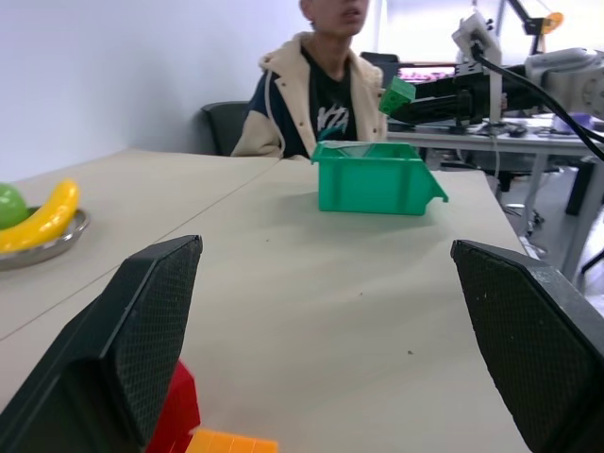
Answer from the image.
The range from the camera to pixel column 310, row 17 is 33.1 inches.
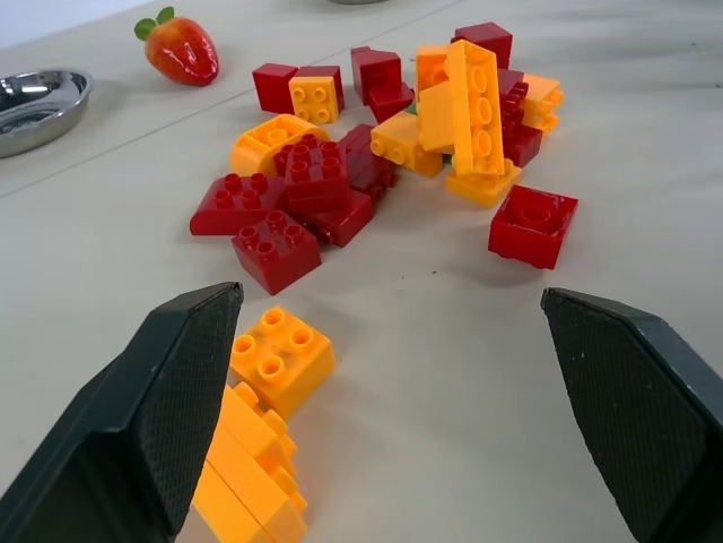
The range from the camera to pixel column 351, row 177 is 9.7 inches.
